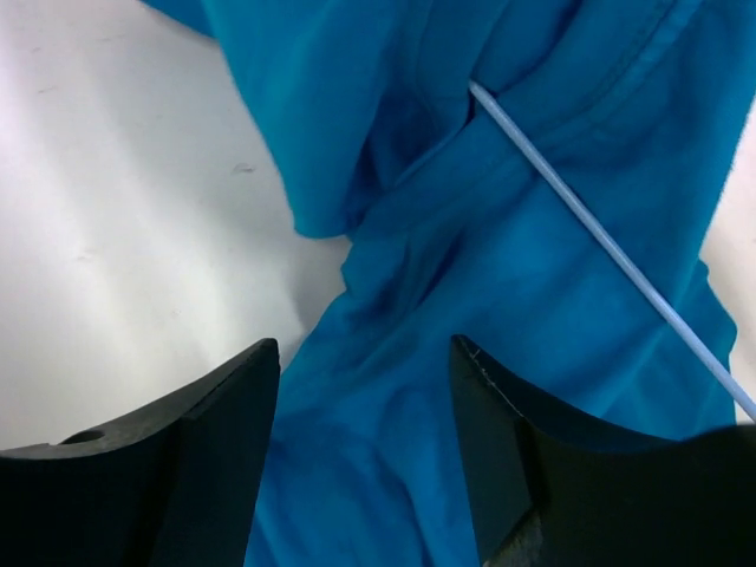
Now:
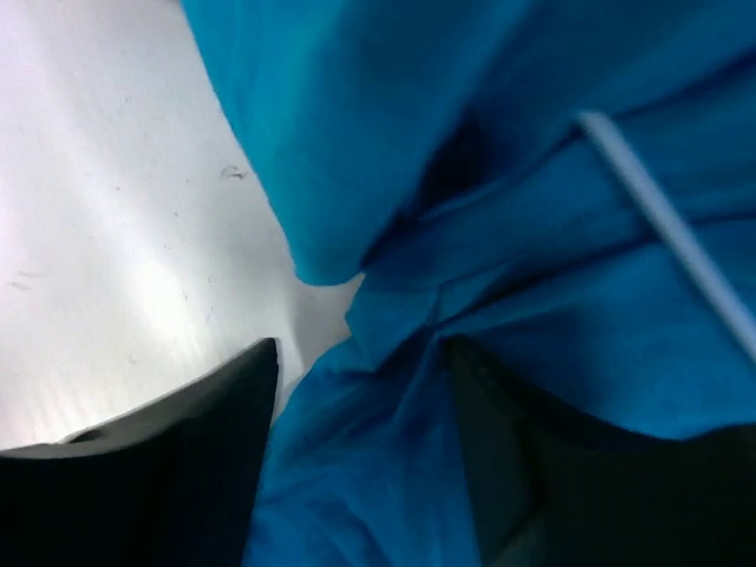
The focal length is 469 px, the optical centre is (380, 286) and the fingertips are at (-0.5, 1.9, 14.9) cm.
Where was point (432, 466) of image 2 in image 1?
[423, 383]
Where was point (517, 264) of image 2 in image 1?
[456, 206]
